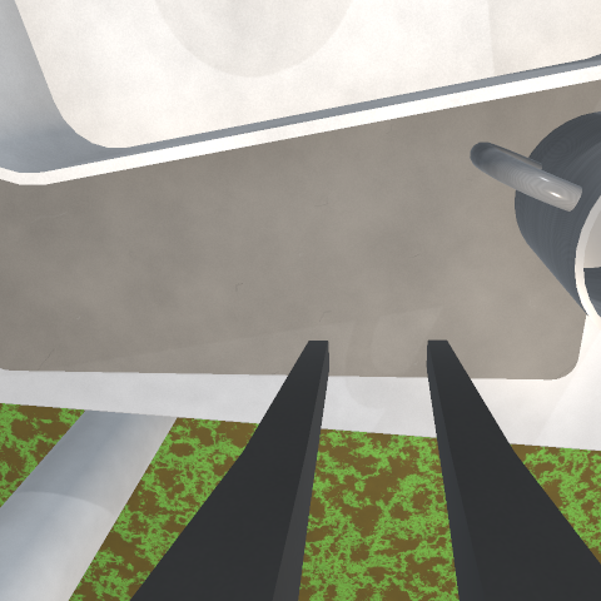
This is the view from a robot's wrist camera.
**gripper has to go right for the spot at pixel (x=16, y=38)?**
no

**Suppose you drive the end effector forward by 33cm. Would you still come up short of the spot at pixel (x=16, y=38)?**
no

